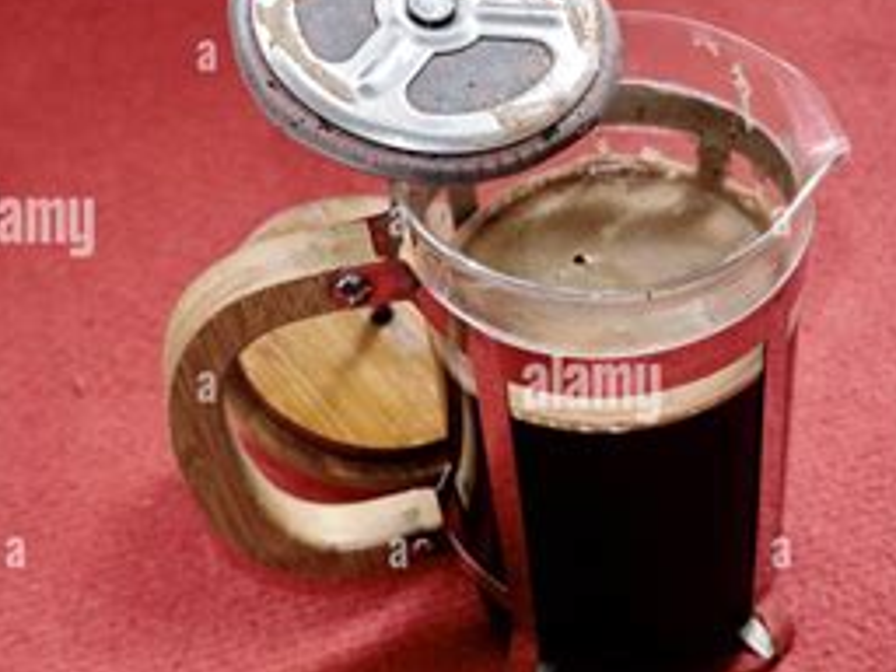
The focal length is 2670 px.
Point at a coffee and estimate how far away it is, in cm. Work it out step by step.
Pixel: (631, 449)
Edges: (610, 162), (652, 670)
Apparent size = √((652 - 610)² + (670 - 162)²) = 510 px
Real size ≈ 13.6 cm
Distance = focal length × real size / apparent size = 2670 × 13.6 / 510 = 71.2 cm
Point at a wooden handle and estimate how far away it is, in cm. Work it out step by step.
Pixel: (215, 376)
Edges: (267, 250), (295, 568)
Apparent size = √((295 - 267)² + (568 - 250)²) = 319 px
Real size ≈ 8.2 cm
Distance = focal length × real size / apparent size = 2670 × 8.2 / 319 = 68.6 cm
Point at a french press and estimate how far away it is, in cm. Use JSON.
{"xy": [509, 288], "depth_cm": 65.9}
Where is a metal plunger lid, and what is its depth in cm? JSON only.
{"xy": [421, 33], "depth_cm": 65.3}
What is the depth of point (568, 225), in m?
0.709
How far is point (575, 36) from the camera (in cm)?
66.2
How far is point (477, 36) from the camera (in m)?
0.656
